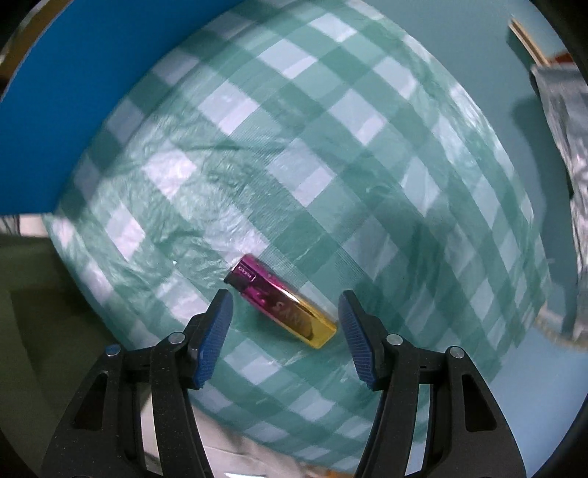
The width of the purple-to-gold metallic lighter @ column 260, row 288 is 2.2 centimetres.
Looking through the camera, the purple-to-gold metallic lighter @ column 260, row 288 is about 13.5 centimetres away.
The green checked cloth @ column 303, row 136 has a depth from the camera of 13.7 centimetres.
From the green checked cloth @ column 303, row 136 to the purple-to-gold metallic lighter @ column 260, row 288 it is 9.9 centimetres.
